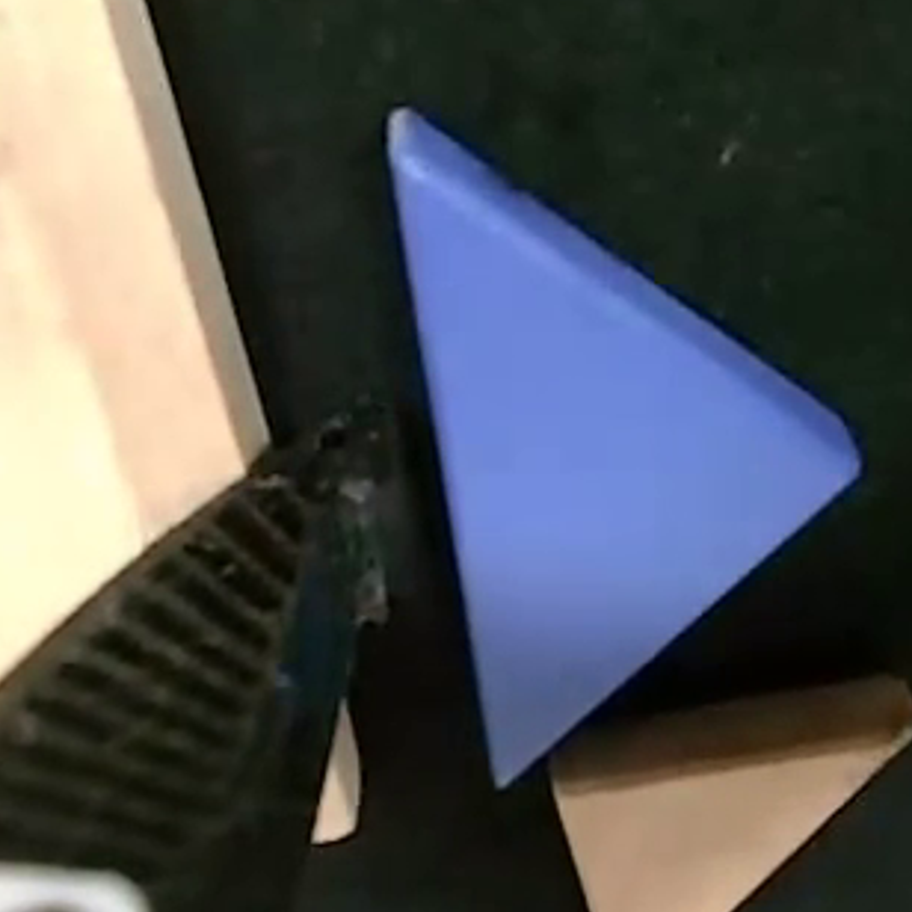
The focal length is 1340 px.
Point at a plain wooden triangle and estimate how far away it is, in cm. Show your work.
Position in the image: (703, 830)
Opposite edges: (578, 875), (860, 785)
Size in the image = sqrt((860 - 578)^2 + (875 - 785)^2) = 296 px
Actual size: about 3.0 cm
Depth = focal length * actual size / size in the image = 1340 * 3.0 / 296 = 13.6 cm
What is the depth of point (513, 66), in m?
0.108
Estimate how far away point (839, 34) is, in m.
0.109
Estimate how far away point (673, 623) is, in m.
0.125
